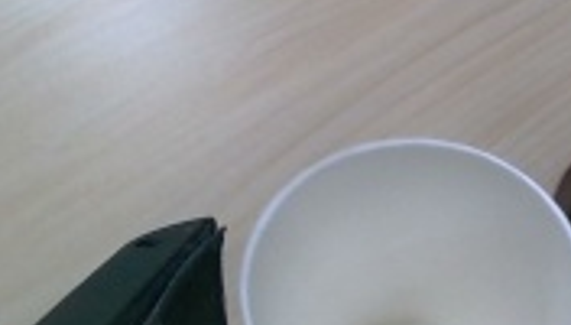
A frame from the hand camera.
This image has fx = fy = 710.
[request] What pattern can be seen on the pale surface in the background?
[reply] wood grain
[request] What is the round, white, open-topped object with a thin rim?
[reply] bowl
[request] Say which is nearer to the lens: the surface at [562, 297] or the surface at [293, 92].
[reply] surface at [562, 297]
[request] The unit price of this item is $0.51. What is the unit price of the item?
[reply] $0.51
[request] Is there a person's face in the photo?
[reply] no
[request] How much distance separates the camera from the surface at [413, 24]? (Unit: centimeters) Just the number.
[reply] 31.1
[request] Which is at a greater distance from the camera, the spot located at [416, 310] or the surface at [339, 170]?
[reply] spot located at [416, 310]
